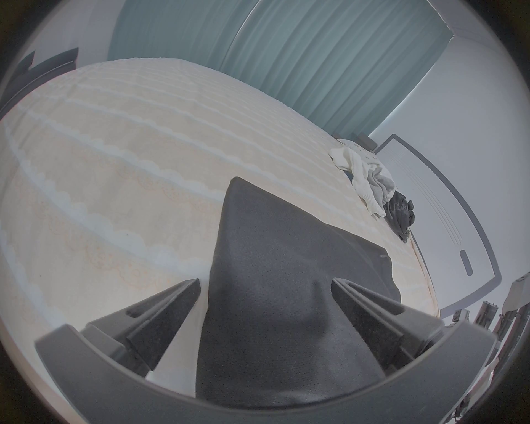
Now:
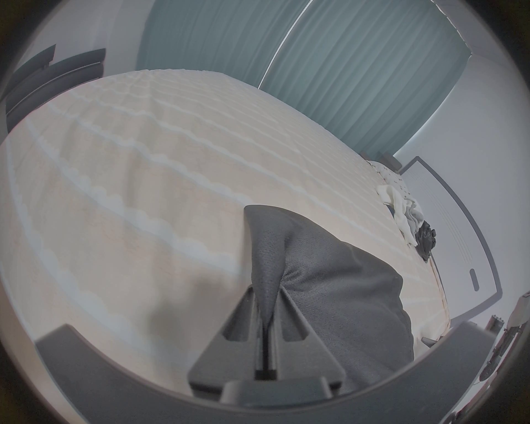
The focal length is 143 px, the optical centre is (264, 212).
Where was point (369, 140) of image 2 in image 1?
[341, 120]
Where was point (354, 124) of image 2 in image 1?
[323, 104]
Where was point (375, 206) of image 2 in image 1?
[315, 162]
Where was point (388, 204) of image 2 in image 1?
[346, 169]
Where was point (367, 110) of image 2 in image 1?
[336, 88]
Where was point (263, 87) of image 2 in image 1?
[225, 70]
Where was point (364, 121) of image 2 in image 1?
[334, 99]
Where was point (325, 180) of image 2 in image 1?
[212, 121]
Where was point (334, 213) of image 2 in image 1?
[190, 142]
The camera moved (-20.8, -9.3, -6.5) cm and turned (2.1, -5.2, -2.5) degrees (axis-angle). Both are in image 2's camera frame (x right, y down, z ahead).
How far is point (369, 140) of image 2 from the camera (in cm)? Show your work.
In image 1: (341, 120)
Lens distortion: too large to triangulate
Estimated depth ≈ 129.4 cm
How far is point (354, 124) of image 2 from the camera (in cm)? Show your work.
In image 1: (323, 104)
Lens distortion: too large to triangulate
Estimated depth ≈ 120.8 cm
